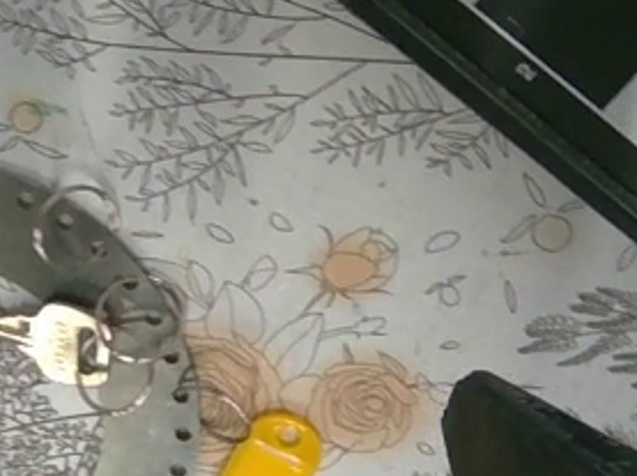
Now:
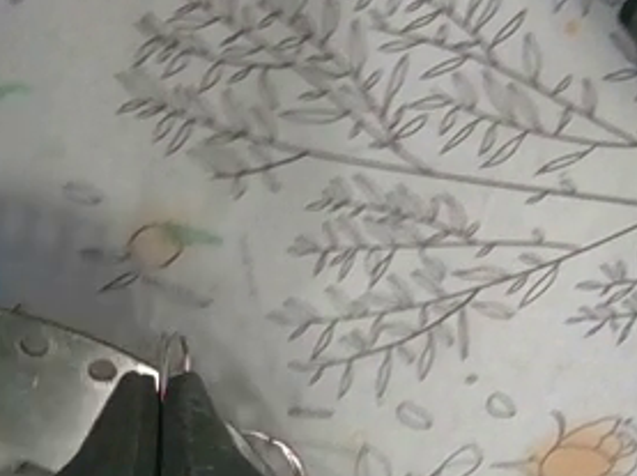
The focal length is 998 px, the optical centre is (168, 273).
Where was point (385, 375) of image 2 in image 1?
[192, 202]
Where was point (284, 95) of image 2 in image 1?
[87, 7]
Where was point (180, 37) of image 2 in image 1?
out of view
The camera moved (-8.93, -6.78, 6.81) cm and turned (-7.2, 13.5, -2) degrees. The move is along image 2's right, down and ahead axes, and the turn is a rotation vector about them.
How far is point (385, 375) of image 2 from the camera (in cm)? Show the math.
In image 1: (192, 202)
Lens distortion: small
Without the rotation = (192, 202) rotated by (7.2, -13.5, 2) degrees = (-43, 67)
Disparity in x = -43 - 385 = -428 px
Pixels from centre = -43 - 168 = -211 px
Depth = (focal length * move right - pixels from centre * move ahead) / disparity = (998 * (-8.93) - (-211) * 6.81) / (-428) = (-8912.14 - (-1436.91)) / (-428) = -7475.23 / (-428) = 17.5 cm
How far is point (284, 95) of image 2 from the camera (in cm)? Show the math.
In image 1: (87, 7)
Lens distortion: small
Without the rotation = (87, 7) rotated by (7.2, -13.5, 2) degrees = (-156, -158)
Disparity in x = -156 - 284 = -440 px
Pixels from centre = -156 - 168 = -324 px
Depth = (focal length * move right - pixels from centre * move ahead) / disparity = (998 * (-8.93) - (-324) * 6.81) / (-440) = (-8912.14 - (-2206.44)) / (-440) = -6705.7 / (-440) = 15.2 cm
